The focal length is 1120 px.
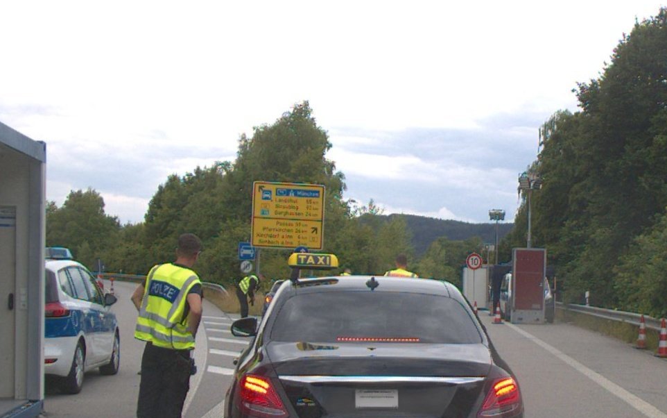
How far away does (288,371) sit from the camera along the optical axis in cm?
607

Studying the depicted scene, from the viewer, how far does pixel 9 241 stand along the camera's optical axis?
40.8 ft

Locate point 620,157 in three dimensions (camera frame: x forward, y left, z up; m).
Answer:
(42.47, -11.04, 1.89)

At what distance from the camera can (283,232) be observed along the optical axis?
52260 mm

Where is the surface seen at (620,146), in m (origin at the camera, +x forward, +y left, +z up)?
(42.44, -11.00, 2.29)

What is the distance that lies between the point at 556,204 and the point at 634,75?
2037 cm

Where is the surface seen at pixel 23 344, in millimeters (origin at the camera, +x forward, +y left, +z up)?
(12340, 3337, -1396)

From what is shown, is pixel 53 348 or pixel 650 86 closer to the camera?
pixel 53 348

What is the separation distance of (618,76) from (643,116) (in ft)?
9.52

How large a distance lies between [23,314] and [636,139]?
32.6m

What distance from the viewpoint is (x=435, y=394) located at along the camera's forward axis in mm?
6229

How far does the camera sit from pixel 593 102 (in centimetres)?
4350

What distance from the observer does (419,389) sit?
623 centimetres

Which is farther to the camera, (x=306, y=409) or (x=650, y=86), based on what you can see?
(x=650, y=86)

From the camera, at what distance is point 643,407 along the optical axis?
13.0 m

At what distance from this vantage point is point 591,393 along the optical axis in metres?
14.7

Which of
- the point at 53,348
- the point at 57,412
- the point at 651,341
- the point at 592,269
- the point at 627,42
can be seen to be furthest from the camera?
the point at 592,269

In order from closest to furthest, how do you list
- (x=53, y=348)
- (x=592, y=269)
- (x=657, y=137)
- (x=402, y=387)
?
(x=402, y=387)
(x=53, y=348)
(x=657, y=137)
(x=592, y=269)

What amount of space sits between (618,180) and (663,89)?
4.20m

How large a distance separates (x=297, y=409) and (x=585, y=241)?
52.6m

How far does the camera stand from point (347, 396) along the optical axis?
619 centimetres

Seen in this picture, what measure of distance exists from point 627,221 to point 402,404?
37146mm

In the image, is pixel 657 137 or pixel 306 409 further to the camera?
pixel 657 137
